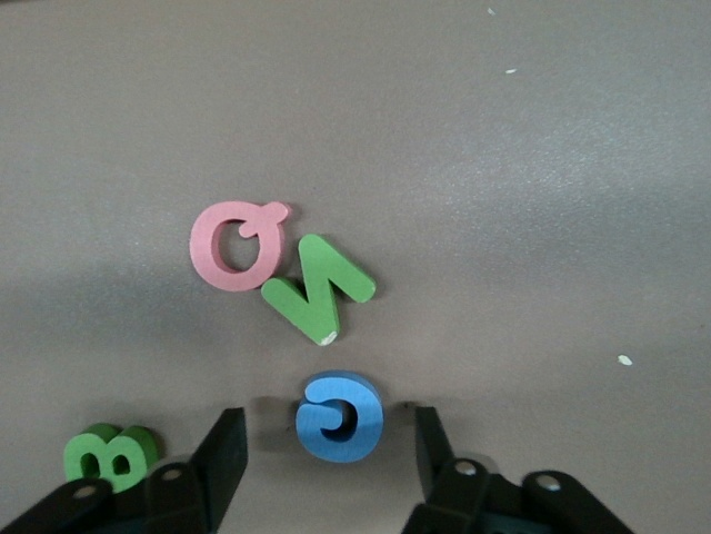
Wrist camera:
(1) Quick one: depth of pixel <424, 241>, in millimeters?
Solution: 156
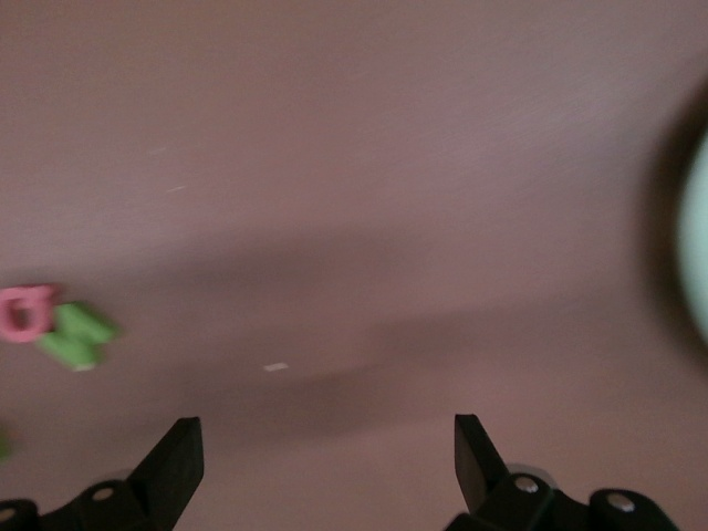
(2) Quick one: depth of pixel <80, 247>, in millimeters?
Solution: 235
